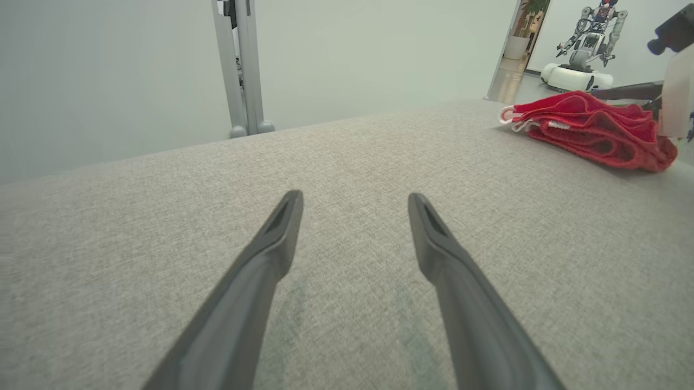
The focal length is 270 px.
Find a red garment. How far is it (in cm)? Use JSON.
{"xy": [608, 134], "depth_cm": 25.4}
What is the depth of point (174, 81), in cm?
50.7
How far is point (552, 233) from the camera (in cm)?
16.7
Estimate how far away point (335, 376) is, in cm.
9.2
